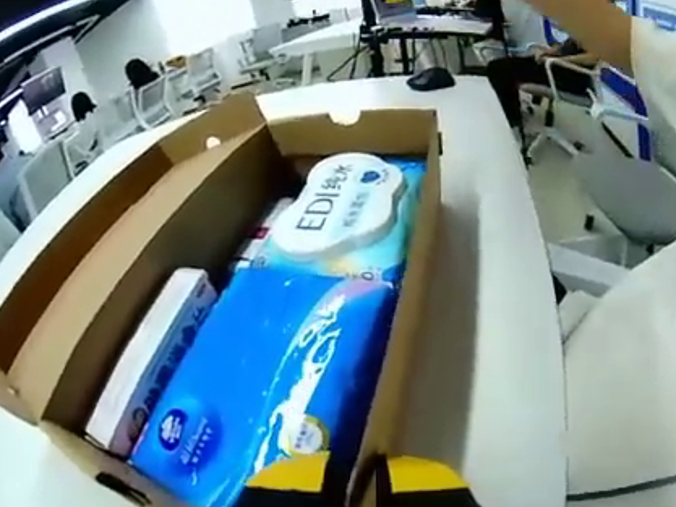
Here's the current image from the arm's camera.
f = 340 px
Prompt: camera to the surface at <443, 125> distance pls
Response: I'd say 444 mm.

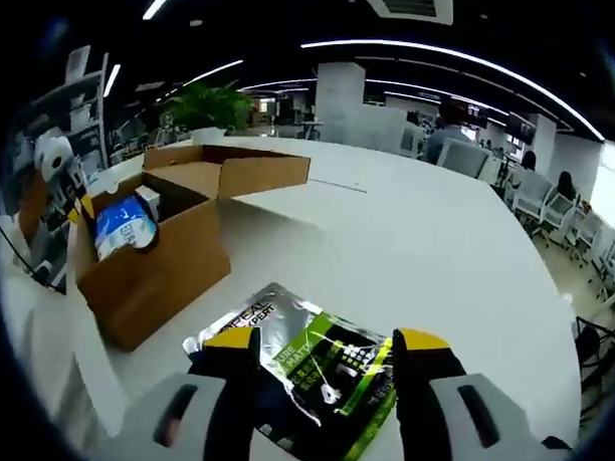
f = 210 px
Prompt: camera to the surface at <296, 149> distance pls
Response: I'd say 998 mm.

